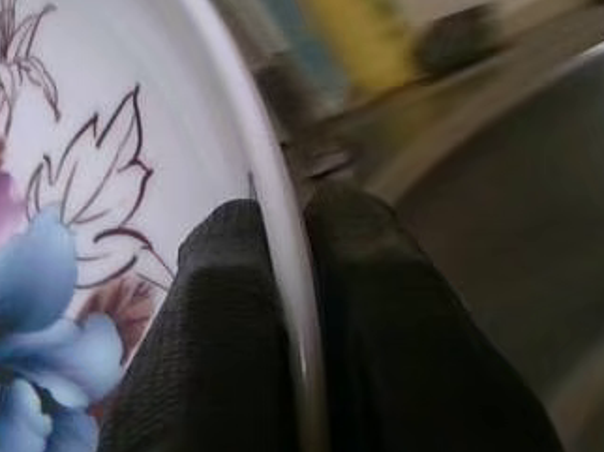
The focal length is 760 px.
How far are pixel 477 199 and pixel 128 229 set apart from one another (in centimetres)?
31.4

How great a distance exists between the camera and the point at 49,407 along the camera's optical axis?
120mm

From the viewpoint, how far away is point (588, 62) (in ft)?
1.352

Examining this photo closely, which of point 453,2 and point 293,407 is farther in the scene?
point 453,2

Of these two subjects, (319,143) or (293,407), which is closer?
(293,407)

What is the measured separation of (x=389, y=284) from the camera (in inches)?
2.77

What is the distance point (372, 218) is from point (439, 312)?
0.049 feet

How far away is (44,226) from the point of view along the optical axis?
0.133 meters

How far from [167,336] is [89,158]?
0.070 metres

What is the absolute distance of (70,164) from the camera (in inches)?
5.20

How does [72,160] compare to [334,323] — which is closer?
[334,323]

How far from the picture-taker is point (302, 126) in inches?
17.59

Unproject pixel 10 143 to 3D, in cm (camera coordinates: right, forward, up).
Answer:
(-5.7, 14.3, 1.6)

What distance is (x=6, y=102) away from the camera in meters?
0.144

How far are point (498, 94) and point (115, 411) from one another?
1.301 feet

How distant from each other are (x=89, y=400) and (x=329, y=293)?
59mm

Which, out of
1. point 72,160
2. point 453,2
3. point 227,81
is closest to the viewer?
point 227,81

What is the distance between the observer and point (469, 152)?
416 millimetres

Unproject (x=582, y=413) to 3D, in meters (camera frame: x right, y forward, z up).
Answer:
(0.148, 0.431, -0.099)

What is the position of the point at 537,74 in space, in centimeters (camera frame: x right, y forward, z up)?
(12.7, 42.4, 8.3)

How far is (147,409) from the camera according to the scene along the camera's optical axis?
6.2 centimetres

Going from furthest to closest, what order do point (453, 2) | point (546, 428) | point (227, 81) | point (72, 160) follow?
1. point (453, 2)
2. point (72, 160)
3. point (227, 81)
4. point (546, 428)

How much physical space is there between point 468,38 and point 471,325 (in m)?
0.440
